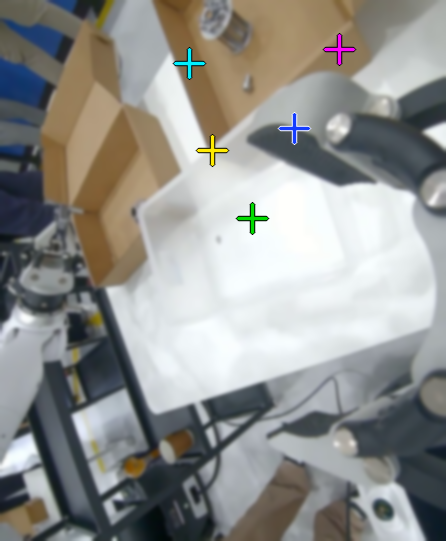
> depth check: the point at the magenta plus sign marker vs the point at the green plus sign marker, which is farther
point at the green plus sign marker
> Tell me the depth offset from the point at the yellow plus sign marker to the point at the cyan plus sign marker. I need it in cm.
7.6
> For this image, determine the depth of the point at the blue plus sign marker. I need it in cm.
8.2
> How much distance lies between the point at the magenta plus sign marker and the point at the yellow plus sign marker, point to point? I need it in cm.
17.0
